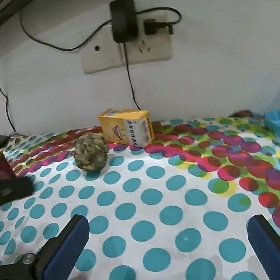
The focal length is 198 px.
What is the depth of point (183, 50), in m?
0.293
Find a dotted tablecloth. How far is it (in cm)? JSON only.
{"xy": [169, 215], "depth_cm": 19.5}
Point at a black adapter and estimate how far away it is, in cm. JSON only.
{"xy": [122, 21], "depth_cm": 22.9}
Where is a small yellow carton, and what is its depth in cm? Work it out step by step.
Pixel: (126, 129)
Opposite edges: (125, 144), (126, 109)
Size in the image = √((126 - 125)² + (144 - 109)²) = 35 px
Physical size ≈ 5.7 cm
Distance from the camera = focal length × physical size / size in the image = 198 × 5.7 / 35 = 32.2 cm
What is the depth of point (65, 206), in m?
0.223
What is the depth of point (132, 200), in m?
0.218
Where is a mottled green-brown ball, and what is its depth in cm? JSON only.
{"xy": [91, 153], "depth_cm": 24.8}
